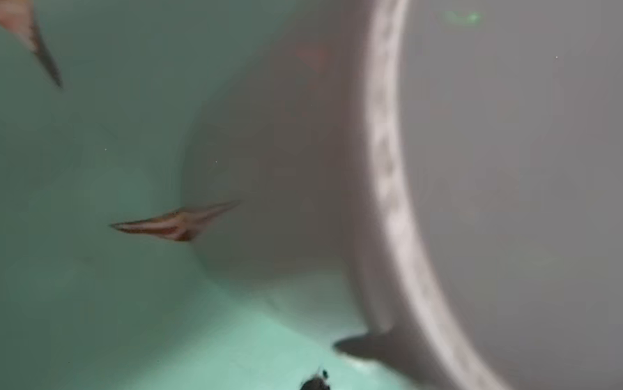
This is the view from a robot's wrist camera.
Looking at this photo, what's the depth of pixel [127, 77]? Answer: 5.7 in
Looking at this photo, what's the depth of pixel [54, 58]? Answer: 5.4 in
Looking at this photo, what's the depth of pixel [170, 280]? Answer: 5.8 in
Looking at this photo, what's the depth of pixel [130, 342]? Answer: 5.6 in
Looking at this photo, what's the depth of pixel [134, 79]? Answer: 5.7 in
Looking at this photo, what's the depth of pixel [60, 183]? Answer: 5.4 in
